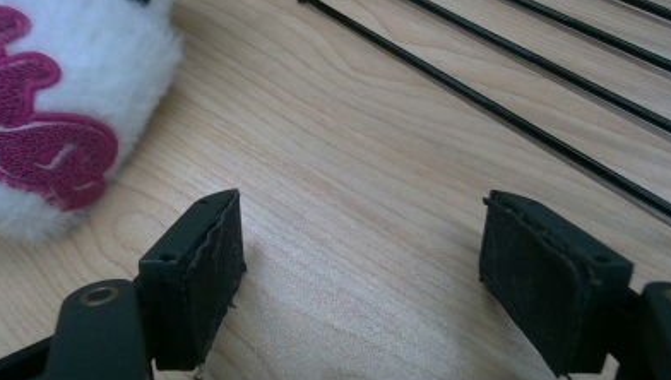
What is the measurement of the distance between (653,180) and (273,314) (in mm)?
126

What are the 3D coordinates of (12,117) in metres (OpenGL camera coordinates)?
(-0.083, 0.019, -0.094)

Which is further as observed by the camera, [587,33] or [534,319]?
[587,33]

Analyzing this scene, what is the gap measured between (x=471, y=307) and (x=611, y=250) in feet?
0.148

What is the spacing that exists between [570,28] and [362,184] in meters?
0.118

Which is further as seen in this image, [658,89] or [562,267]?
[658,89]

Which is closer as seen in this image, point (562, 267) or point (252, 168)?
point (562, 267)

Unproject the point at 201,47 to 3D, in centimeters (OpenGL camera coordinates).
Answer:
(-5.6, 5.9, -15.3)

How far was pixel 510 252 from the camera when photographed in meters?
0.079

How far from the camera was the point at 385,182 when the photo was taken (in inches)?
4.72

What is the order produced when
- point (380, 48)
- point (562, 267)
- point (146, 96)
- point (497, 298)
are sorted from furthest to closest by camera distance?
1. point (380, 48)
2. point (146, 96)
3. point (497, 298)
4. point (562, 267)

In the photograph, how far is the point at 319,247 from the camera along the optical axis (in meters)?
0.109

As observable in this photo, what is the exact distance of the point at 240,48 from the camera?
152 millimetres

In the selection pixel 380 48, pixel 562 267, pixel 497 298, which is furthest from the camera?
pixel 380 48

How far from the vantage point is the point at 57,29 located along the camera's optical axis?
0.101 m

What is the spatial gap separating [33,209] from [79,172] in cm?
1.6

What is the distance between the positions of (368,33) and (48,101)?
0.374 feet

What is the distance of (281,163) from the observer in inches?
4.87

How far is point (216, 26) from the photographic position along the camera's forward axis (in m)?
0.160

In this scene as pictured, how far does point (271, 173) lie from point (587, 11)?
0.155m

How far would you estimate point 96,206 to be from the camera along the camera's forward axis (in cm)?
11.6

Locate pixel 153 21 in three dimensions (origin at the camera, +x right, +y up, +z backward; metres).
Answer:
(-0.058, 0.054, -0.118)

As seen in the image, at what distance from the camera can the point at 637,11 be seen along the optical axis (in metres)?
0.163
